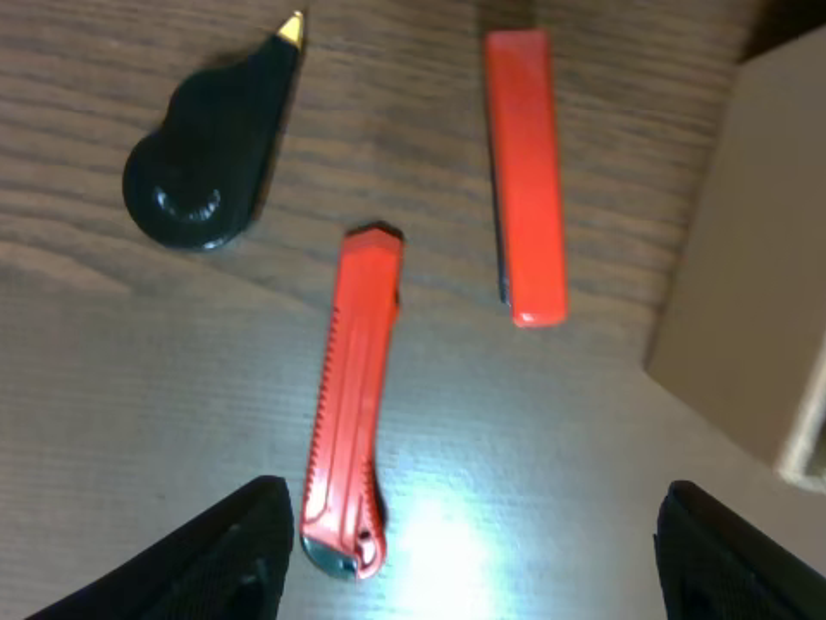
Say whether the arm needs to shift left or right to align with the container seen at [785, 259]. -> right
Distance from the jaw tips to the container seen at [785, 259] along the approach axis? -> 9.2 cm
